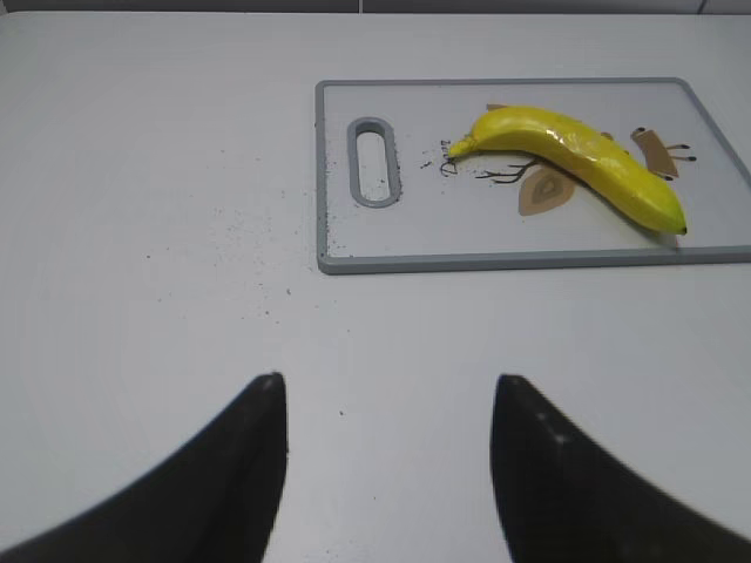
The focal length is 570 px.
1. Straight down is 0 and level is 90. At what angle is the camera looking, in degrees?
37
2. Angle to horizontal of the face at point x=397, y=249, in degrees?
5
